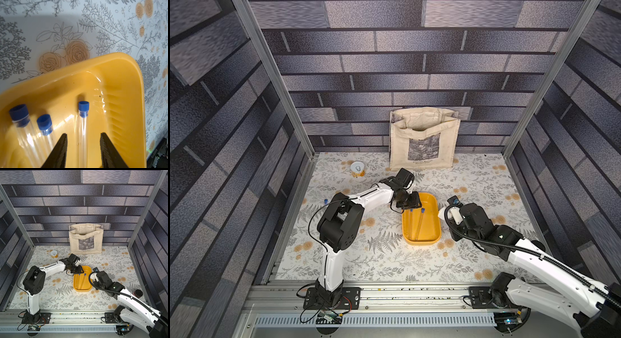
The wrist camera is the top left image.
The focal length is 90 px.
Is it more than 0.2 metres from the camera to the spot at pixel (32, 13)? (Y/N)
N
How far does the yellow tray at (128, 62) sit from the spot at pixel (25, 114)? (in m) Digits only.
0.118
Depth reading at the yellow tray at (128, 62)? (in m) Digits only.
0.097
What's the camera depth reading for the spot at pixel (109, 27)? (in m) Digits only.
0.161
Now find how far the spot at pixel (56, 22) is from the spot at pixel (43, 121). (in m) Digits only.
0.113
